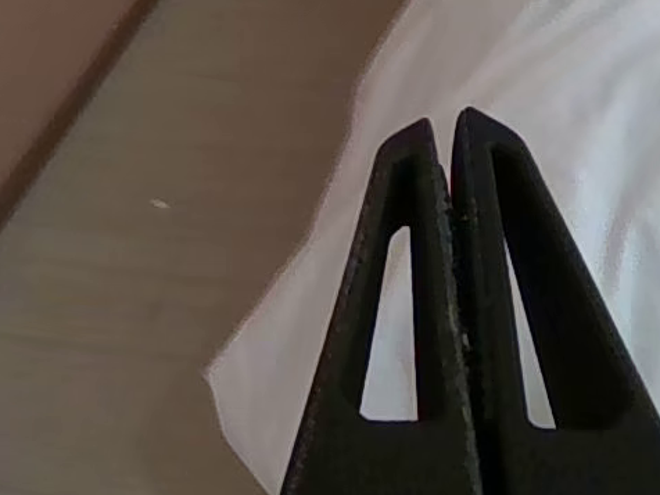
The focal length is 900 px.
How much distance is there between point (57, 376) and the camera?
108.4cm

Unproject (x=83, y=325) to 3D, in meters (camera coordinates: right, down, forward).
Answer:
(-0.299, 0.095, 1.139)

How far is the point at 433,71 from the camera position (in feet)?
1.918

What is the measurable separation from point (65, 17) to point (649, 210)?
1.177 meters

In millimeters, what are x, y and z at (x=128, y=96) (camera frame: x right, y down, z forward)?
(-326, -248, 1488)

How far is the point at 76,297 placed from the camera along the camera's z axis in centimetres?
117.4

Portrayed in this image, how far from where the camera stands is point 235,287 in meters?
1.171

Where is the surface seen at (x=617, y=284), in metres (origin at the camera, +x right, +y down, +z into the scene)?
(0.131, 0.017, 0.404)

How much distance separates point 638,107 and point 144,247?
2.927 ft

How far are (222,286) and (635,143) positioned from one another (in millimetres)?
800

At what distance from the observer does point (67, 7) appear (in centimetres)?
139.2

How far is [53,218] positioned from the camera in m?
1.285

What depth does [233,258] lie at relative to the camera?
1208 mm

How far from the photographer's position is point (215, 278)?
1.185 m

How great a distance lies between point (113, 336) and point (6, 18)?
1.539 ft

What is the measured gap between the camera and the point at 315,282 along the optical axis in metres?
0.557
